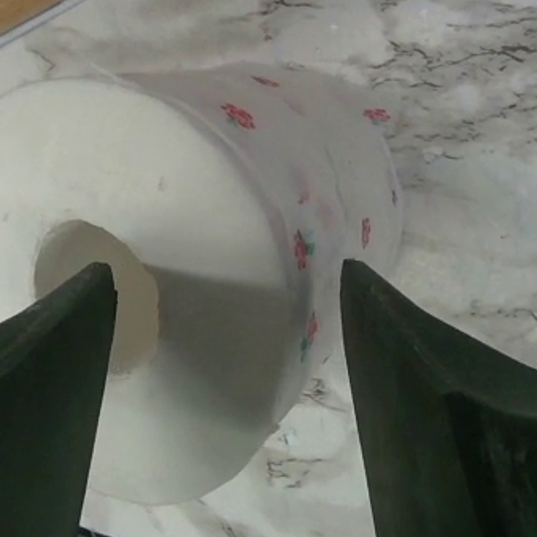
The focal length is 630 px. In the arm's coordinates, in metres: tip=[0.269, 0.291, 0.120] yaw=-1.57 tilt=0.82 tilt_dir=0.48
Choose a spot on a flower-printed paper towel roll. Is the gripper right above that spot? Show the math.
Flower-printed paper towel roll: at (226, 185)
Spot straight below the gripper: (225, 278)
Gap right in the image ≈ 0.007 m
Gap up in the image ≈ 0.025 m
Image right, in the arm's axes = (cos(yaw), sin(yaw)) = (cos(-1.57), sin(-1.57)) = (0.001, -1.000)
Image up, in the arm's axes = (-sin(yaw), cos(yaw)) = (1.000, 0.001)
Move = gap right * image right + gap up * image up = 0.007 * (0.001, -1.000) + 0.025 * (1.000, 0.001) = (0.025, -0.007) m
Goal = tip + move = (0.269, 0.291) + (0.025, -0.007) = (0.294, 0.284) m
Length of the move = sqrt(0.025^2 + (-0.007)^2) = 0.026 m
Lined up (within 0.02 m)? 0.026 >= 0.02, so no
